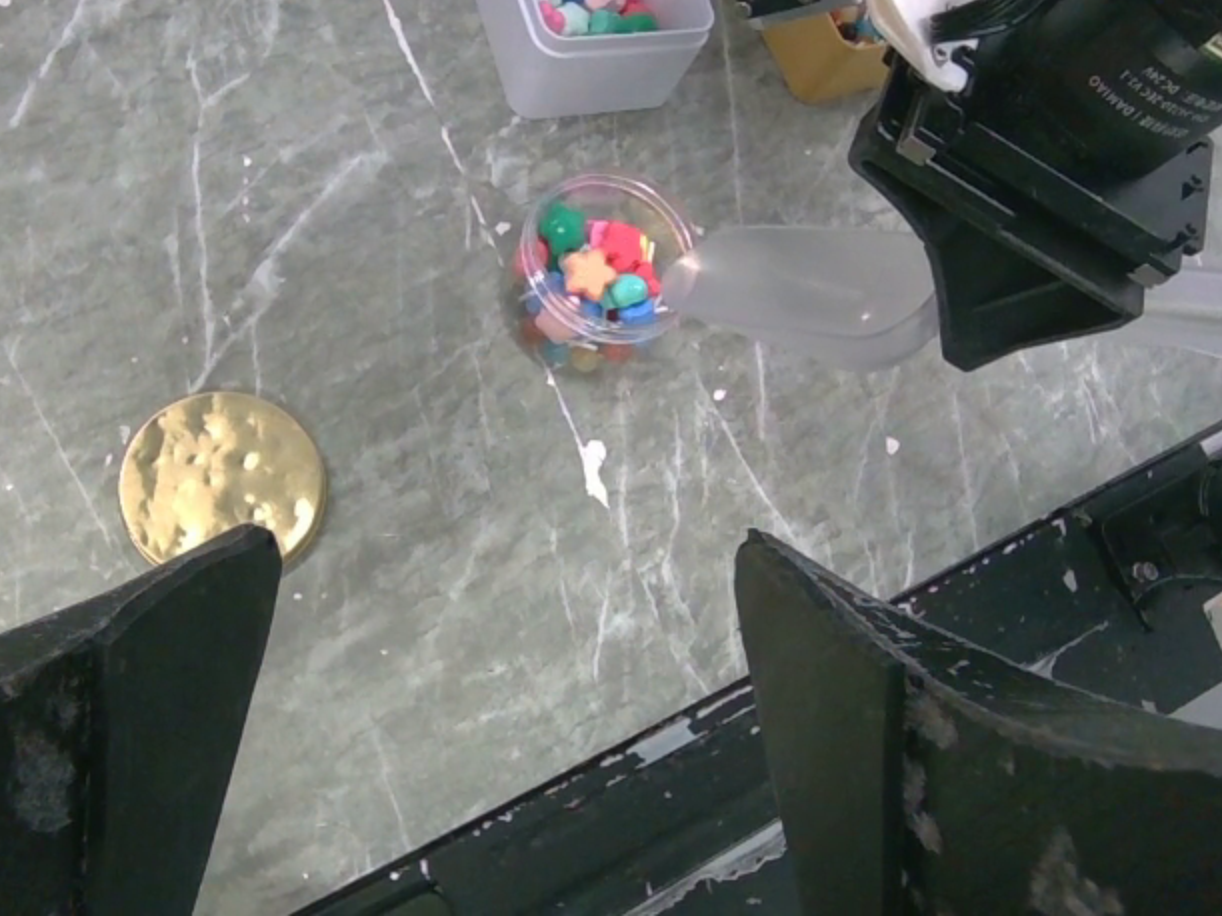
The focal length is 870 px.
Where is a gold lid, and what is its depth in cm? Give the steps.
Position in the image: (223, 481)
Endpoints: (119, 477), (327, 477)
Size in the image = 327 - 119 = 208 px
True size: about 8.5 cm
Distance = focal length * true size / size in the image = 870 * 8.5 / 208 = 35.6 cm
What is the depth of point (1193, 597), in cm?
50.1
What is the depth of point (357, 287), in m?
0.416
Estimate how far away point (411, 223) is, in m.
0.432
